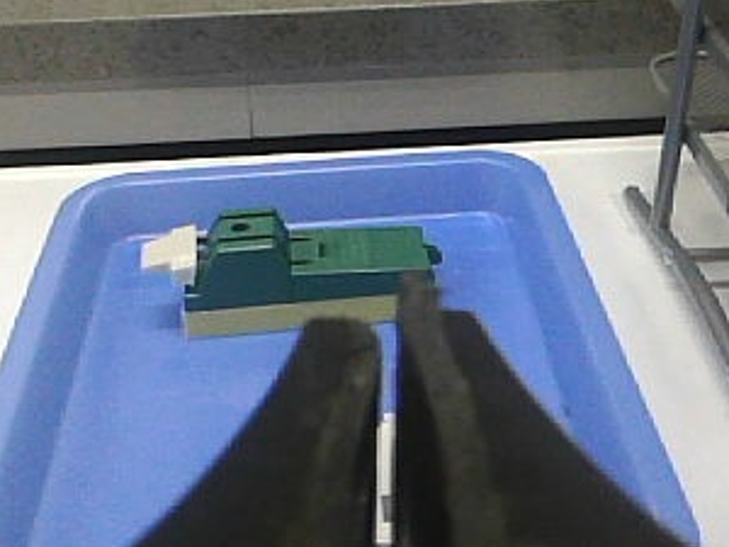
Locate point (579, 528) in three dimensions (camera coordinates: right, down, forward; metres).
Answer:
(0.014, 0.016, 0.081)

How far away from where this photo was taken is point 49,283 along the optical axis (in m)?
0.573

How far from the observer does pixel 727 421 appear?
511 millimetres

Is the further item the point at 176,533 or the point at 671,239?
the point at 671,239

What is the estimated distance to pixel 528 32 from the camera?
0.706m

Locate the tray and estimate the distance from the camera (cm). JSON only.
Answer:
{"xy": [95, 319], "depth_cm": 58.9}

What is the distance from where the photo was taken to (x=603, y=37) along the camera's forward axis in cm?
70.9

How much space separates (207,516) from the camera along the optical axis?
0.084 m

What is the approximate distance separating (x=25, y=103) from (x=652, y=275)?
387 millimetres

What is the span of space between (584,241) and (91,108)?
0.312 m

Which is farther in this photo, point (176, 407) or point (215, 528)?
point (176, 407)

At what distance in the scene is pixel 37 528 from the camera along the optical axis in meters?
0.471

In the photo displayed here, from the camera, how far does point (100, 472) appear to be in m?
0.498

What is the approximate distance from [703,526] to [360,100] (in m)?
0.361

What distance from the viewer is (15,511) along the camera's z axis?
464mm

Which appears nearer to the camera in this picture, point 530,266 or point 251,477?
point 251,477

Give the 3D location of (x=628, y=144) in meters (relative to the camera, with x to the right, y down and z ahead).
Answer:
(0.163, -0.079, 0.729)

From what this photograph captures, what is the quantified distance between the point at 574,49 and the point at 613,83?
36mm
